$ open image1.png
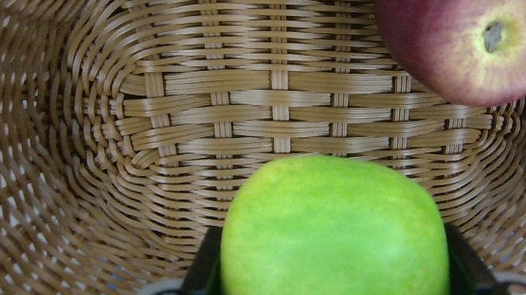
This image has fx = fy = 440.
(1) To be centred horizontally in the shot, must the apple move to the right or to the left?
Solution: Left
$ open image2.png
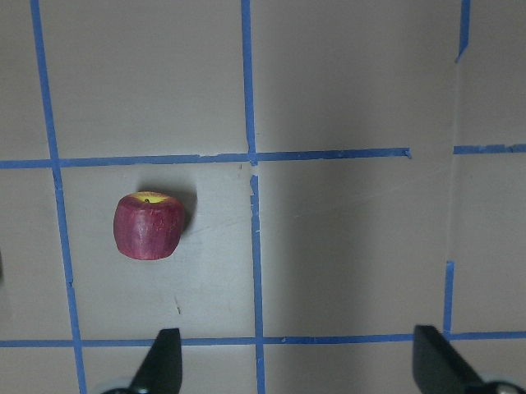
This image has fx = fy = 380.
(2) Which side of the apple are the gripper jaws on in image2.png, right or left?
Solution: Right
